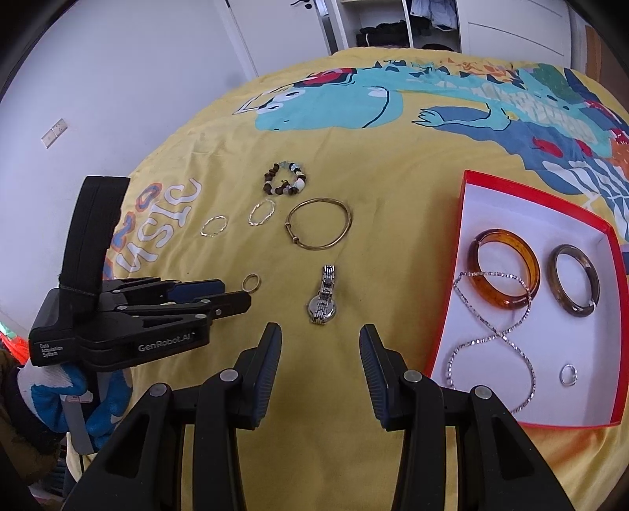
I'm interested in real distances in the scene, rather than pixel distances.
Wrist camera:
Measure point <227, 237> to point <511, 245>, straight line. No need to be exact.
Approx. 12 inches.
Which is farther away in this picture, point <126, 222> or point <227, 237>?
Point <126, 222>.
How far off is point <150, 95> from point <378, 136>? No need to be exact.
Approx. 68 inches.
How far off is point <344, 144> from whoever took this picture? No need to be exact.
Approx. 12 inches.
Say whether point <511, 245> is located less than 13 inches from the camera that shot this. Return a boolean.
True
